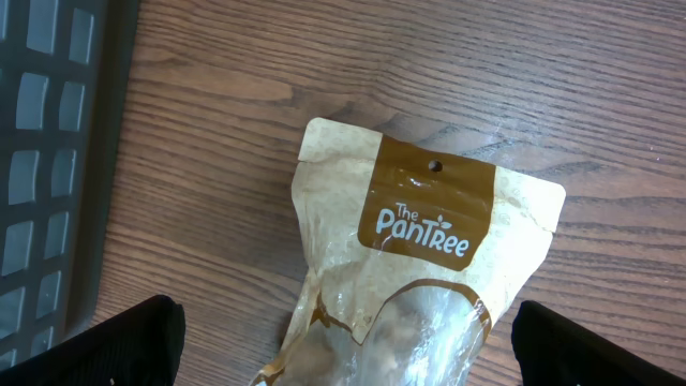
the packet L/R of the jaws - Right.
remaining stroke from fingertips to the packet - 8.8 cm.
